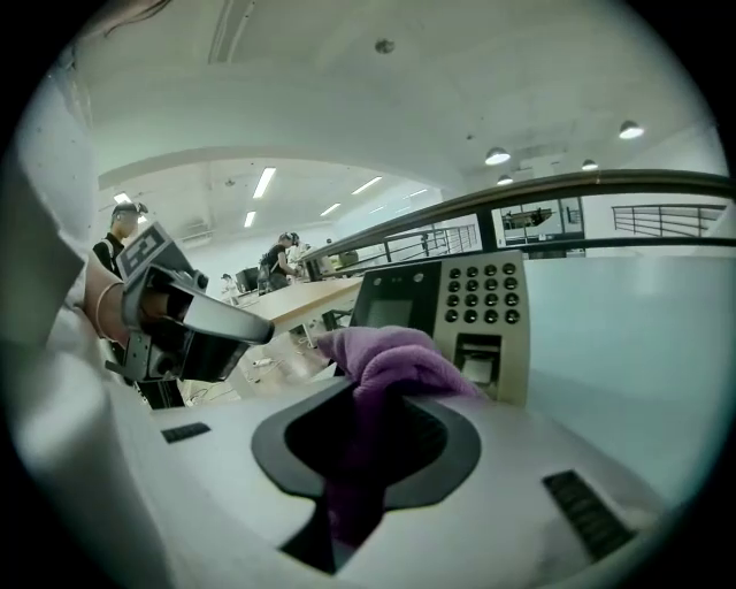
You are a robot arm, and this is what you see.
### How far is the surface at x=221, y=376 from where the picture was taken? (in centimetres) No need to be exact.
About 14 centimetres.

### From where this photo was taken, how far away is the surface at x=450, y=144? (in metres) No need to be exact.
3.11 metres or so.

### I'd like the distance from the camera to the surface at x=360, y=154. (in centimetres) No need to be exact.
Approximately 210 centimetres.

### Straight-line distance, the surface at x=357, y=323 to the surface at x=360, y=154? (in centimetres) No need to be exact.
It's about 279 centimetres.

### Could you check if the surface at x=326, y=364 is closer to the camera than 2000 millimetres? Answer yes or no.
yes

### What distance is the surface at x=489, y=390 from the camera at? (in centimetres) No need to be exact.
That's 9 centimetres.

